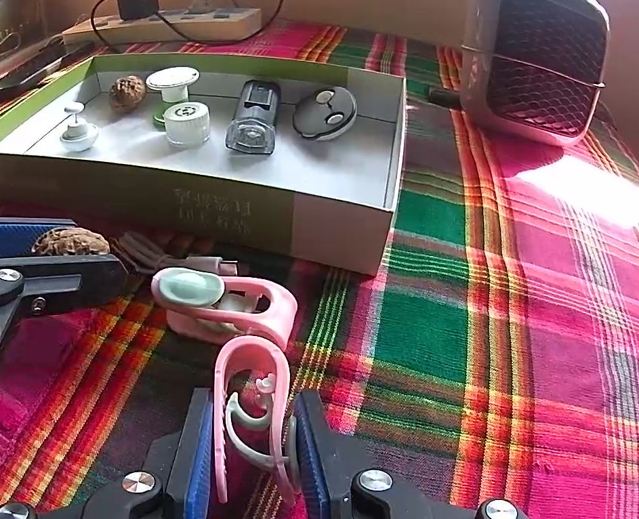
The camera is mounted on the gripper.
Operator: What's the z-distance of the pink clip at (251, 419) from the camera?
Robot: 0.107 m
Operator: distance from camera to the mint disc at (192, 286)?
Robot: 0.131 m
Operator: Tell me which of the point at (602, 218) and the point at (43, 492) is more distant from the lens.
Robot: the point at (602, 218)
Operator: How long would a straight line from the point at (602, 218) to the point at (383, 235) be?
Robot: 0.188 m
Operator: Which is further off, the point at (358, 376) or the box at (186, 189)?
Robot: the box at (186, 189)
